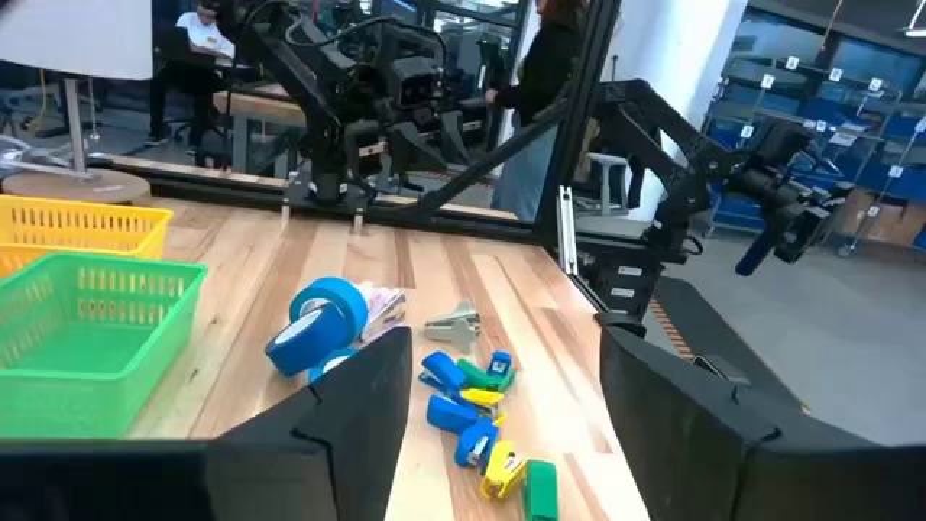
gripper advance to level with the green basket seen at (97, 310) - 9.4 inches
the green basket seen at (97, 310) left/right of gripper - Left
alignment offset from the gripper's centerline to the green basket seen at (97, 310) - Left: 12.1 inches, down: 4.2 inches
